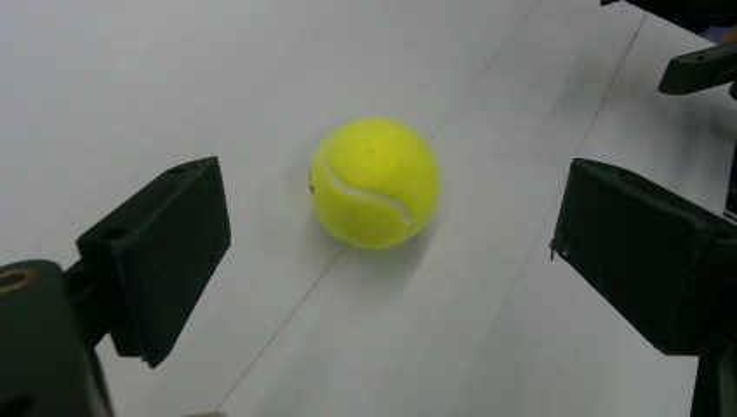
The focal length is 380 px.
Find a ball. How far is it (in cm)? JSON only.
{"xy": [374, 183], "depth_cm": 16.6}
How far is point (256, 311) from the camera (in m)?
0.188
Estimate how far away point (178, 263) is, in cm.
7.5
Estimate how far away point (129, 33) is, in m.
0.259
